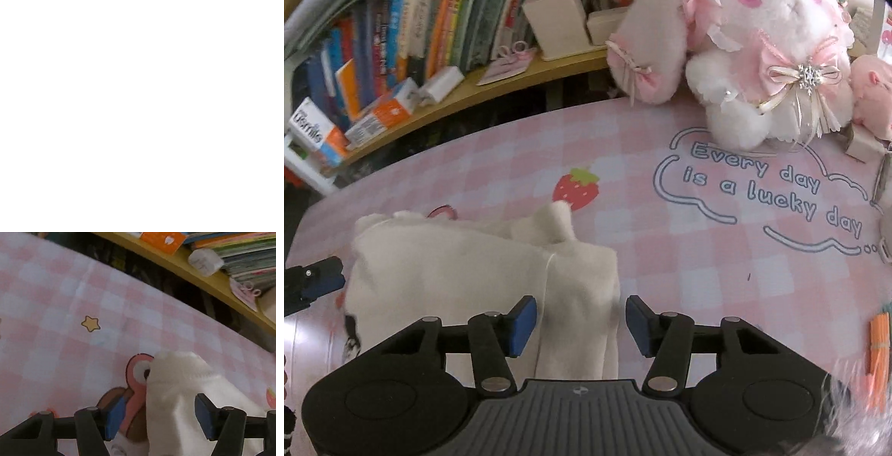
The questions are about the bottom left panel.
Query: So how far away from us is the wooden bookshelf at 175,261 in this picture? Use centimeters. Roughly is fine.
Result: 29 centimeters
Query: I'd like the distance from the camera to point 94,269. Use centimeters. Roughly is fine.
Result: 26 centimeters
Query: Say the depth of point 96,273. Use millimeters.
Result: 261 millimeters
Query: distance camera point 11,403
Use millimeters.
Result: 143 millimeters
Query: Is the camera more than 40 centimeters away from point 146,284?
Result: No
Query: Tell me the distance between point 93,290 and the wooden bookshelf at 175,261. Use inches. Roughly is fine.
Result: 5 inches
